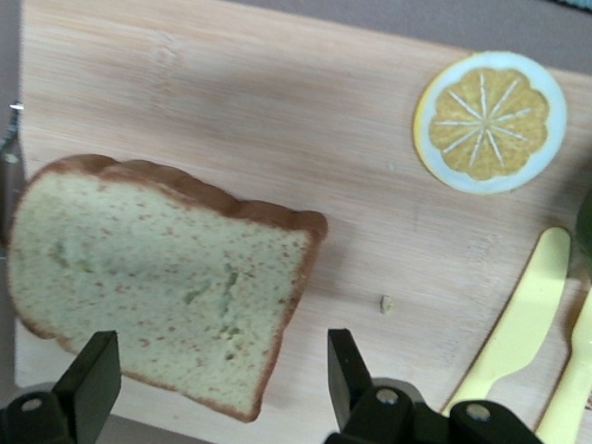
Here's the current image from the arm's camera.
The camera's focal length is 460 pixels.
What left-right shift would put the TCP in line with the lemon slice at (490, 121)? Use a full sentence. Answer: Relative to the jaws, the side-to-side position of the lemon slice at (490, 121) is 0.108 metres to the right.
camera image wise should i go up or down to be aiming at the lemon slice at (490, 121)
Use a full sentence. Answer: For the fingers to point right at the lemon slice at (490, 121), the wrist-cam view says move up.
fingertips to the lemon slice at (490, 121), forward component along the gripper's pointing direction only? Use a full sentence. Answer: The axial distance from the jaws to the lemon slice at (490, 121) is 0.031 metres.
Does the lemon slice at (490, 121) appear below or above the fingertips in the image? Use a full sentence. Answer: The lemon slice at (490, 121) appears above the fingertips in the image.
